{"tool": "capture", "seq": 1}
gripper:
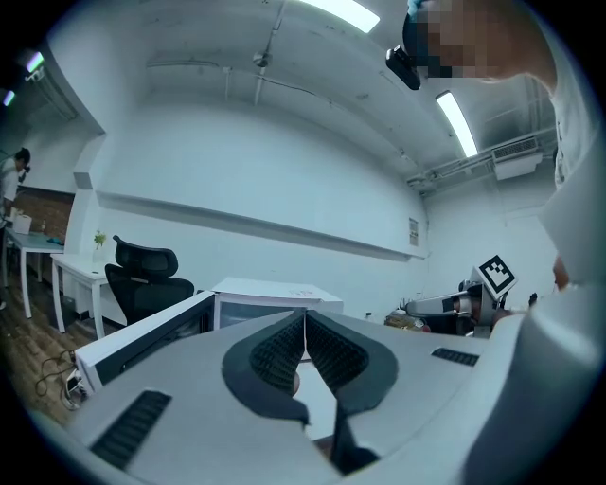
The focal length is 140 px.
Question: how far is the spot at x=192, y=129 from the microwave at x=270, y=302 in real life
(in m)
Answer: 1.97

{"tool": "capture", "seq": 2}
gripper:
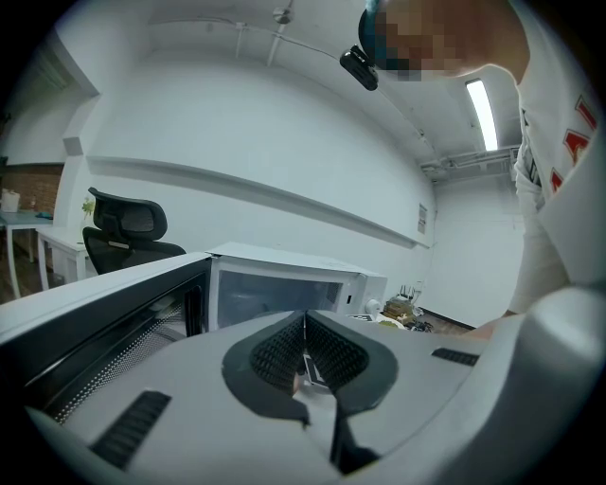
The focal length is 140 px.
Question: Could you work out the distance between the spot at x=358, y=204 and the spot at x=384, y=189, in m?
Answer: 0.59

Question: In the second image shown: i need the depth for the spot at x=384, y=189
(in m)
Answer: 1.75

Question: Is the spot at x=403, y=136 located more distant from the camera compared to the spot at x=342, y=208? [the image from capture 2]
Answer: yes

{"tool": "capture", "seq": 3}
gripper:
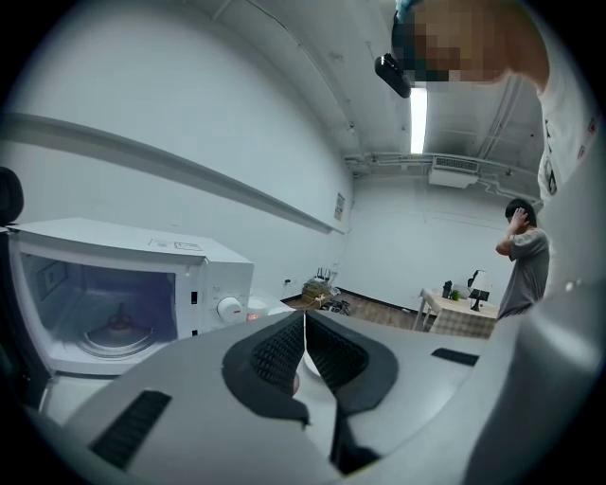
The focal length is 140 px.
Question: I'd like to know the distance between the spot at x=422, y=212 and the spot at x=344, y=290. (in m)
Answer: 2.49

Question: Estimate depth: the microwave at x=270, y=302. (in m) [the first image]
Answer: 0.42

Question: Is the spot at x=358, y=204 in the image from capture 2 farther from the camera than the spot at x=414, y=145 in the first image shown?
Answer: no

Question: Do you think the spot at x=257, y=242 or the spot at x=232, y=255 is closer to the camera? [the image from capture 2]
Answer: spot at x=232, y=255

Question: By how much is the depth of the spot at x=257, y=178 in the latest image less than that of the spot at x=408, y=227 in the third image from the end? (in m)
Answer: 1.06

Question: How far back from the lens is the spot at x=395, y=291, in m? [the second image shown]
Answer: 2.28

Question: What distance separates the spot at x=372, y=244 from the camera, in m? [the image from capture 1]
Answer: 1.91

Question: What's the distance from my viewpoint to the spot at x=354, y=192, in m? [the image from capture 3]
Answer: 3.40

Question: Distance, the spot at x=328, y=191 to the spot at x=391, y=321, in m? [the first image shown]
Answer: 2.34

